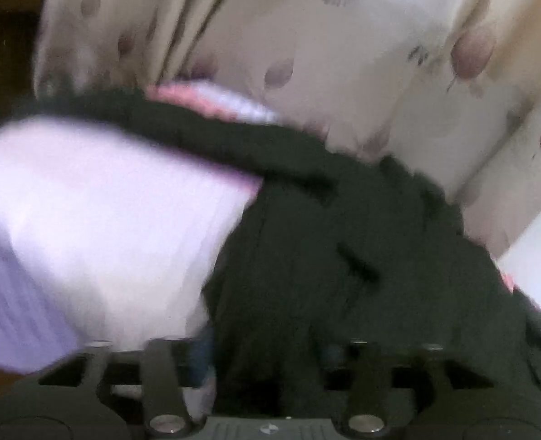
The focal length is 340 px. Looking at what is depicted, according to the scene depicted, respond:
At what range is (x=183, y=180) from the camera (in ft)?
1.065

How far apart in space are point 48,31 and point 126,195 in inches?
26.50

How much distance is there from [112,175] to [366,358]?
263mm

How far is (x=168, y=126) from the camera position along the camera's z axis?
354 millimetres

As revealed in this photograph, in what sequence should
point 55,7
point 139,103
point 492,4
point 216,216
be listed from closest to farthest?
point 216,216
point 139,103
point 492,4
point 55,7

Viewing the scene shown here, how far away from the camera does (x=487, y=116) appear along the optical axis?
0.608 meters

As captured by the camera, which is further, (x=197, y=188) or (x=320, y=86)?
(x=320, y=86)

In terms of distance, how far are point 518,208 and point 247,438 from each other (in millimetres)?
883

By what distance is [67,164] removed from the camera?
25.4 centimetres

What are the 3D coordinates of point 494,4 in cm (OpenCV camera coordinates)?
(44.1, -43.8, 45.9)

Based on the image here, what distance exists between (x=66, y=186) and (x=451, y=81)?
2.211ft

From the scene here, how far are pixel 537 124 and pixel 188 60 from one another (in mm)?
774

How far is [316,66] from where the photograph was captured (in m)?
0.675

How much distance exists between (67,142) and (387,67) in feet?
2.038

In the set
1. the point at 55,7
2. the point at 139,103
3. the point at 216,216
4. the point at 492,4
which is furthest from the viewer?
the point at 55,7

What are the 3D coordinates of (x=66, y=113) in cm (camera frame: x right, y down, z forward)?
(-21.9, -11.8, 30.7)

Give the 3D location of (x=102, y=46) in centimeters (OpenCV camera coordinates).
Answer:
(-41.9, -44.5, 70.4)

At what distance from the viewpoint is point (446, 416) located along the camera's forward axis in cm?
5.5

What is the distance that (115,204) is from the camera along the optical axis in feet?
0.813

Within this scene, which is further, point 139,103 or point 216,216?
point 139,103

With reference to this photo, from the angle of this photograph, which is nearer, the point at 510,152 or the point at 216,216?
the point at 216,216

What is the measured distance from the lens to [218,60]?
2.209 ft

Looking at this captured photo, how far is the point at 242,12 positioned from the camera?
0.597 metres
